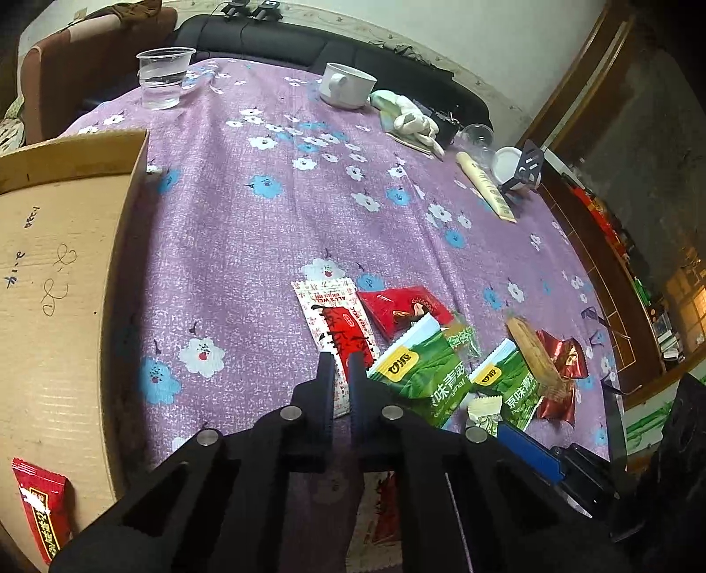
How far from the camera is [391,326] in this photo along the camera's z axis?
14.9cm

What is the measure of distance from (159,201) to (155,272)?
0.201ft

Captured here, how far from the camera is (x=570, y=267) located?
0.356m

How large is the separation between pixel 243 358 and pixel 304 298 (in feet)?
0.166

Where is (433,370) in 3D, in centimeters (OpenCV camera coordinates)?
(4.5, 3.9, 12.0)

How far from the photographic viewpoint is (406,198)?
24.8 cm

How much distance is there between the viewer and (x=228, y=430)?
0.097 metres

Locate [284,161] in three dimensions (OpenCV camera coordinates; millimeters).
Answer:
(-49, -114, 220)

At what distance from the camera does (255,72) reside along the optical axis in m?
0.374

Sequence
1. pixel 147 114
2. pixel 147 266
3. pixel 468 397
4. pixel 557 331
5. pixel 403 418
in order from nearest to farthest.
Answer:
pixel 403 418 → pixel 147 266 → pixel 468 397 → pixel 147 114 → pixel 557 331

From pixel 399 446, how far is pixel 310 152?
254mm

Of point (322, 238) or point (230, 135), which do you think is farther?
point (230, 135)

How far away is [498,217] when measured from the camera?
1.094ft

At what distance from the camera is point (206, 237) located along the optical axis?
14.5cm

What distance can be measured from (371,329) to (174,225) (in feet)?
0.434

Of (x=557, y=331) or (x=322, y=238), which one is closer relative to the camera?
(x=322, y=238)

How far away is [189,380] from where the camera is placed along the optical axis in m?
0.100

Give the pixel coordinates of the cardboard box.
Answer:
(58, 265)

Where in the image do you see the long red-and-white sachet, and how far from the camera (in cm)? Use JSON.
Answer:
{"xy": [331, 313], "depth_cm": 15.4}
